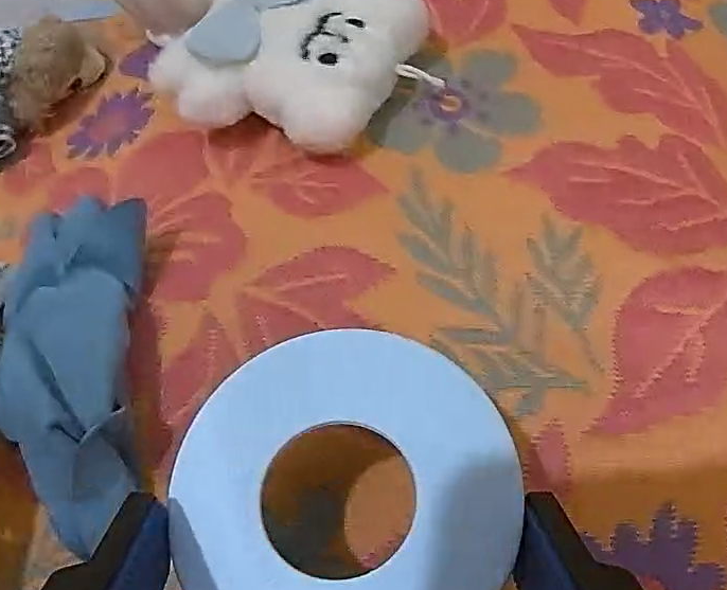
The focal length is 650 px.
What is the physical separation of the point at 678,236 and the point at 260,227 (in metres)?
0.126

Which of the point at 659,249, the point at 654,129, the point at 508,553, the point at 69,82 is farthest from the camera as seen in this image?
the point at 69,82

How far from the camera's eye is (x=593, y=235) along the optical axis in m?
0.178

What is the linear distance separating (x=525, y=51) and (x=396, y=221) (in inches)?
3.52

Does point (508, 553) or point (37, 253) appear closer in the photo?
point (508, 553)

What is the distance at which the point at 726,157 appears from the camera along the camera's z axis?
0.604 ft

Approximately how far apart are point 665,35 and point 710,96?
3.6cm

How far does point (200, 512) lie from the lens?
0.118 metres

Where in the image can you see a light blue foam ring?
(341, 504)

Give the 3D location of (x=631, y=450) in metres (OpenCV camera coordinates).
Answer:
(0.065, 0.037, 0.145)

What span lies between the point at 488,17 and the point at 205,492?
8.00 inches

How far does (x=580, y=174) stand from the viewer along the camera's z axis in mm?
190

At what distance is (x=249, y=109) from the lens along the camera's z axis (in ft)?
0.688

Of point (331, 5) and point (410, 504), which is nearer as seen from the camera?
point (410, 504)

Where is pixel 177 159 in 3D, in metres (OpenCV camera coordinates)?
(-0.066, -0.049, 0.225)

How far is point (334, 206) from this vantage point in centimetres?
20.0

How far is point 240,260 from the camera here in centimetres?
19.5

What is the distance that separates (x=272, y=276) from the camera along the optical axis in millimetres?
190
